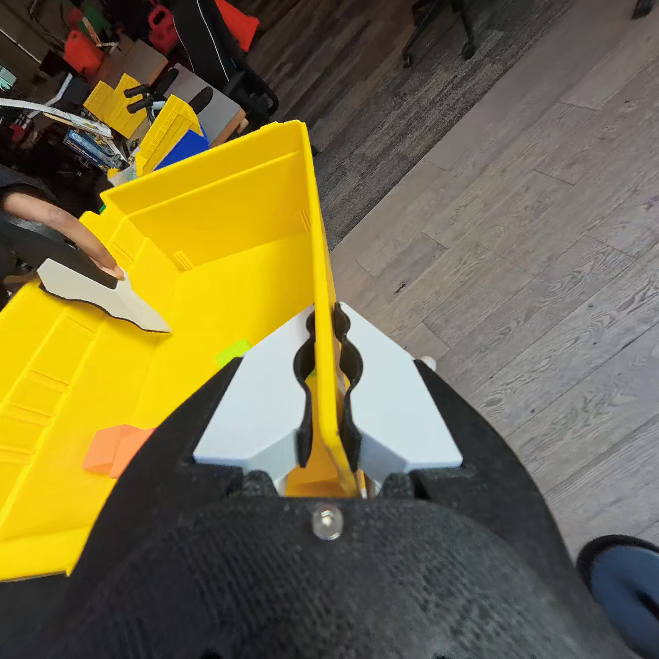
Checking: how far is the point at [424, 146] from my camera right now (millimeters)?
1470 millimeters.

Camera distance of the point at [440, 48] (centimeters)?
164 centimeters.

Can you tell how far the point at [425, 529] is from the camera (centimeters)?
5 centimeters.

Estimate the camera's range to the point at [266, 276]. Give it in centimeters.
29 centimeters.

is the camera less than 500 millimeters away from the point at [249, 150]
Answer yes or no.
Yes.

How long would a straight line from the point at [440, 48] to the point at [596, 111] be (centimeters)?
105 centimeters.

